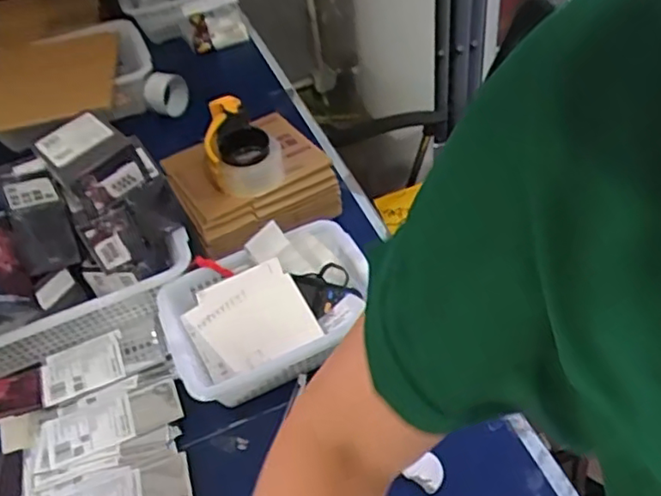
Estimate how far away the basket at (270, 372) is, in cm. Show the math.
Endpoints: (167, 349), (368, 266)
True size ≈ 28.2 cm
Size in pixels = sqrt((368 - 167)^2 + (349 - 266)^2) = 217 px
Focal length ≈ 610 px
Depth = focal length * true size / size in pixels = 610 * 28.2 / 217 = 79.3 cm
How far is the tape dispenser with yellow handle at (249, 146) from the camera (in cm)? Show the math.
Endpoints: (237, 97), (237, 197)
True size ≈ 15.7 cm
Size in pixels = 197 - 97 = 100 px
Depth = focal length * true size / size in pixels = 610 * 15.7 / 100 = 95.8 cm
